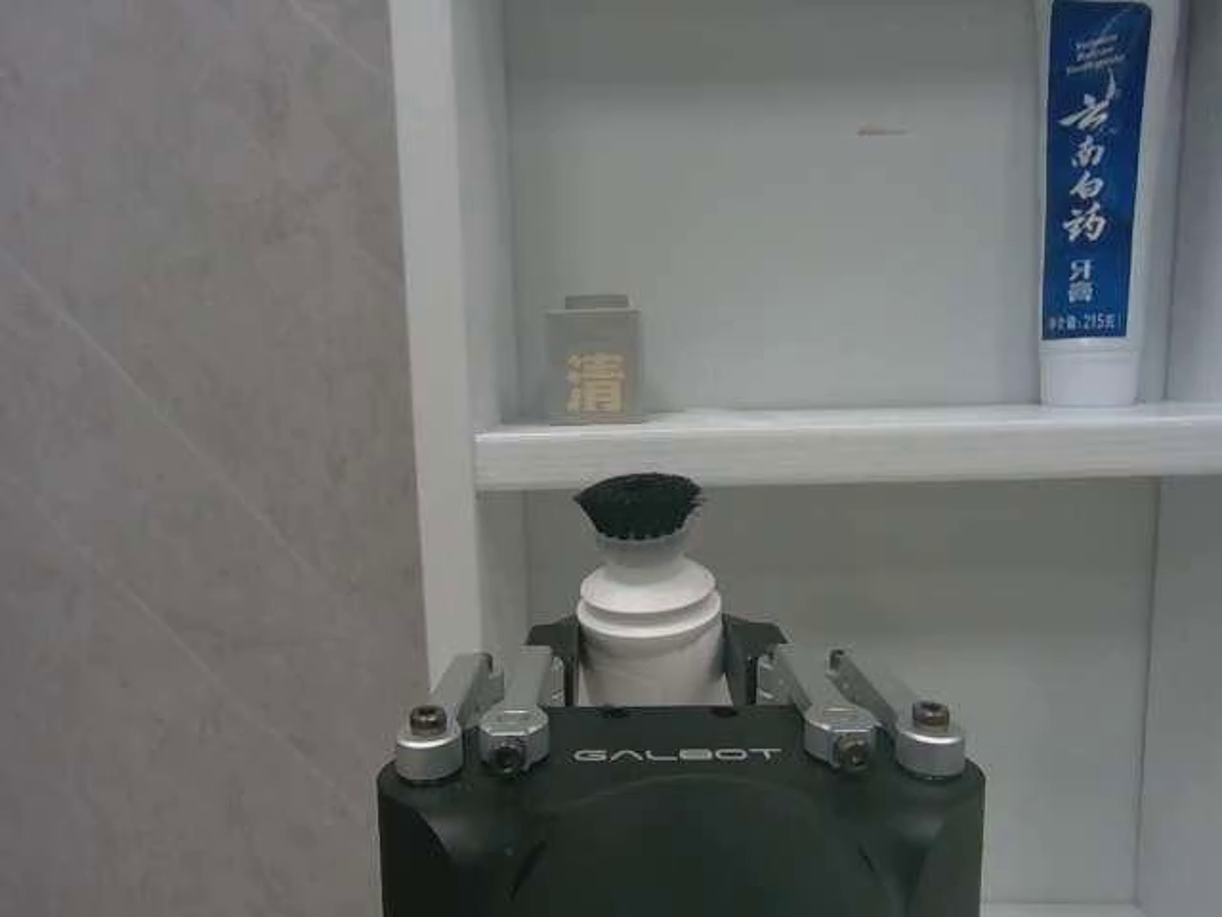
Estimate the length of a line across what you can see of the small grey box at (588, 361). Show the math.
Actual size ≈ 3.3 cm
Edge pixels: (547, 361), (640, 361)
Size in pixels = 640 - 547 = 93 px
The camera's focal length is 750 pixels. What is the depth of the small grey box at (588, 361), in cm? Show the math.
Depth = focal length * actual size / size in pixels = 750 * 3.3 / 93 = 26.6 cm
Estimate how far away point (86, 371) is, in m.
0.332
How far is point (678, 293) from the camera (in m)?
0.313
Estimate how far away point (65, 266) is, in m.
0.328
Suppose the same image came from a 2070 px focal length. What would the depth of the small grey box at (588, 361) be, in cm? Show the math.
Depth = focal length * actual size / size in pixels = 2070 * 3.3 / 93 = 73.5 cm
